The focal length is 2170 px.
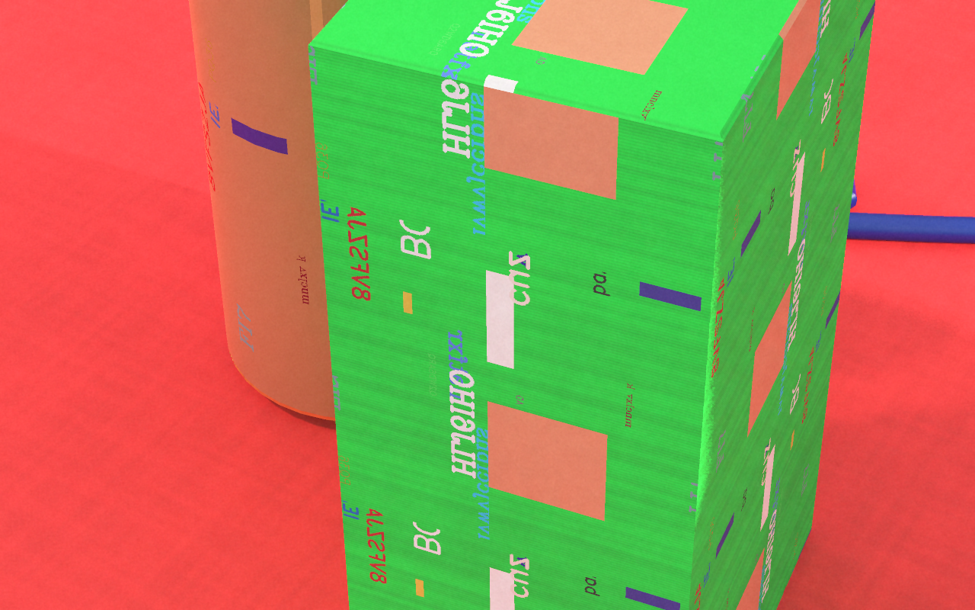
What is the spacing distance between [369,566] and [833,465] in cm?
13.4

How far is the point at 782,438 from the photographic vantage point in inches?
15.69

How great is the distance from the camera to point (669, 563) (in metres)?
0.35

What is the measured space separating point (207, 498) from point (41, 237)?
10.5cm

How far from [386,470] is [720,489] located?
0.06 m

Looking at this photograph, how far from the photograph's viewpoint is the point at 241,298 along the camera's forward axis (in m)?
0.47

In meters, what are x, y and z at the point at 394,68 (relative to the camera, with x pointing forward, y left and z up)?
(0.312, 0.013, 0.034)

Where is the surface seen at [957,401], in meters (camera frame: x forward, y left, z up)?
(0.491, -0.106, -0.022)

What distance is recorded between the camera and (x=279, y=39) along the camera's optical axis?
0.42m

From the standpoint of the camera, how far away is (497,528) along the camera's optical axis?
363 millimetres

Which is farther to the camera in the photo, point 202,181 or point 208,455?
point 202,181

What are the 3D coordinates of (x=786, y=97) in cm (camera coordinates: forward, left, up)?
(32.8, -4.5, 3.1)

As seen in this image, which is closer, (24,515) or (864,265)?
(24,515)

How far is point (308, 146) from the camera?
17.11 inches

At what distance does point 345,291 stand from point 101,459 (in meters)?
0.15

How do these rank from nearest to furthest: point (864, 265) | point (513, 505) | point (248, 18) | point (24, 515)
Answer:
1. point (513, 505)
2. point (248, 18)
3. point (24, 515)
4. point (864, 265)

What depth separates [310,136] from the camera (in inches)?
17.05

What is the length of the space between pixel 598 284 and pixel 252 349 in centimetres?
17.5

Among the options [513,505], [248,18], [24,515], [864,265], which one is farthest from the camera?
[864,265]

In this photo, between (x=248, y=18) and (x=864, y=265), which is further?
(x=864, y=265)

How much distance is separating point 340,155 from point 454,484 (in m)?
0.07

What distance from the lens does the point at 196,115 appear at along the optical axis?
0.58 meters

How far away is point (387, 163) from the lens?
0.32 meters
